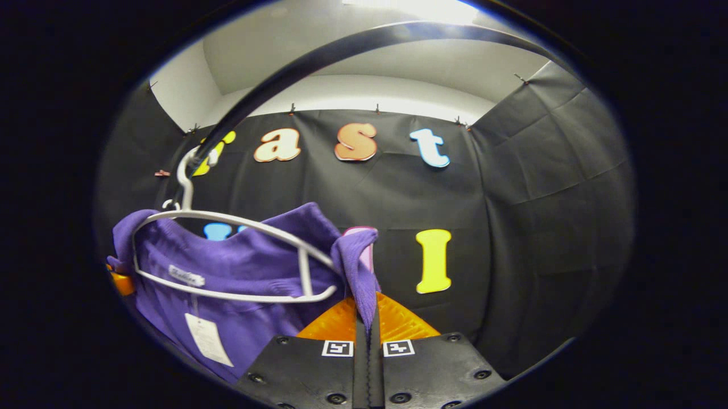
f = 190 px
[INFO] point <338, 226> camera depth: 660 mm
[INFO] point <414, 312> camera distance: 577 mm
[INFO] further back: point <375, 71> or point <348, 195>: point <375, 71>
